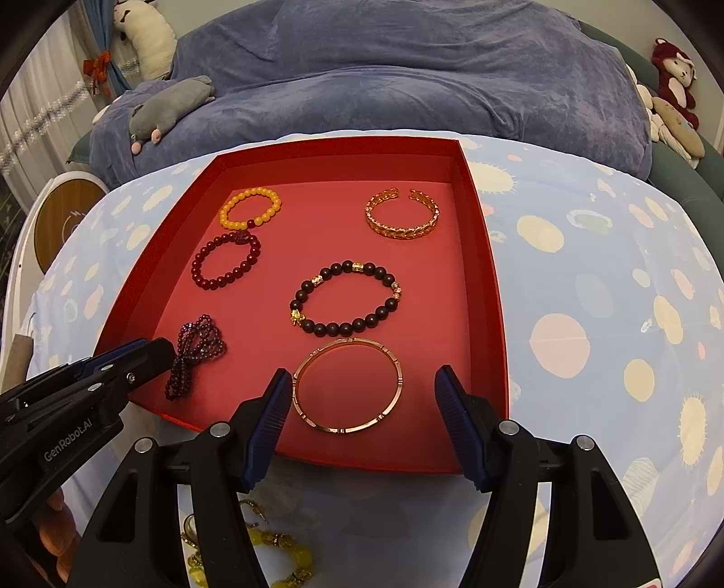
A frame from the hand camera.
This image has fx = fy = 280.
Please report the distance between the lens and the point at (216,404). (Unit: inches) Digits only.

6

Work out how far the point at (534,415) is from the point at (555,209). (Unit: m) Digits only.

0.20

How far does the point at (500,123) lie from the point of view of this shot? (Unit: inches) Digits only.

24

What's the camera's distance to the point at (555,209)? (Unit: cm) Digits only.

22

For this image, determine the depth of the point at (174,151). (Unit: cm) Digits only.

73

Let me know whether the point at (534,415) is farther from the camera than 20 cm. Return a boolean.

False

